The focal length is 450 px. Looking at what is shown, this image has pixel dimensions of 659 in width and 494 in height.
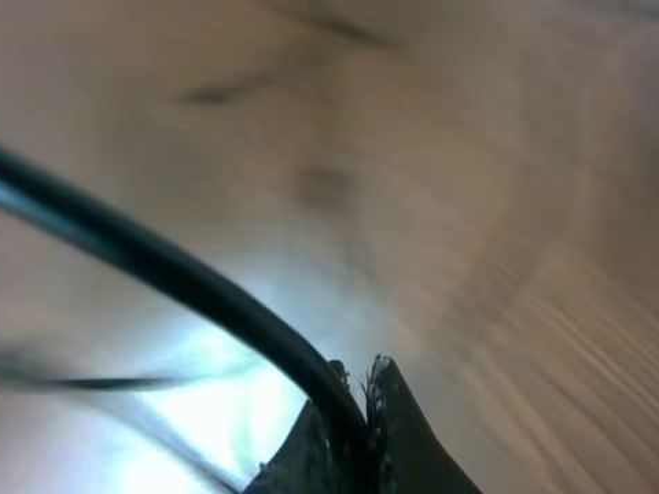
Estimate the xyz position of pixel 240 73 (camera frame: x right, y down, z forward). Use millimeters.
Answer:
(-65, -129, 332)

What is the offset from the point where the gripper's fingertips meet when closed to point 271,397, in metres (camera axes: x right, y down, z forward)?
(-0.046, 0.074, 0.229)

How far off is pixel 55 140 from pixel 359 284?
0.877 feet

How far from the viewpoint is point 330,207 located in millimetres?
318

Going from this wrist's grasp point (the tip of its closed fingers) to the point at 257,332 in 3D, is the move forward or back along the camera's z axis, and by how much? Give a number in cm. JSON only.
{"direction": "back", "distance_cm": 2.0}

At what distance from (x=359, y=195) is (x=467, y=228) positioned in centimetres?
7.8

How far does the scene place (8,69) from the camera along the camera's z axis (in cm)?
37.1

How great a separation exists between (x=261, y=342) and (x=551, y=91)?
294mm

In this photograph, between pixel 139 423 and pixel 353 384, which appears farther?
pixel 139 423

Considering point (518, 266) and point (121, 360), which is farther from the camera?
point (121, 360)

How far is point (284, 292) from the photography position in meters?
0.323

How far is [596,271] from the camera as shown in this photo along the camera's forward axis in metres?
0.283

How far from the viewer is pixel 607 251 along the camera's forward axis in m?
0.282

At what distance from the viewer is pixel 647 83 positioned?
0.914 feet

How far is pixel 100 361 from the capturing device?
351 millimetres

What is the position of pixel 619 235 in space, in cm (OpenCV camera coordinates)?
(19.0, -0.8, 28.1)

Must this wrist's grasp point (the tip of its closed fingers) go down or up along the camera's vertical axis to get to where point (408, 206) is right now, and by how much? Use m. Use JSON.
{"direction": "up", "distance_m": 0.062}

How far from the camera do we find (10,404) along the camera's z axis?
366 mm

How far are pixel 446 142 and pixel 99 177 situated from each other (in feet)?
0.870

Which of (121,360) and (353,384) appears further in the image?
(121,360)

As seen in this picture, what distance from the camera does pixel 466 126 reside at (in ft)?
0.986

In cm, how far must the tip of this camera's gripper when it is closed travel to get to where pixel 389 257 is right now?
21.9

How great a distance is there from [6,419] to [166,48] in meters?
0.321

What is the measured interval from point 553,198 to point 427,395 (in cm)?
15.8

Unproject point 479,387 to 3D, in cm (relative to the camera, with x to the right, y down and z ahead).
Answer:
(10.2, 9.5, 29.6)
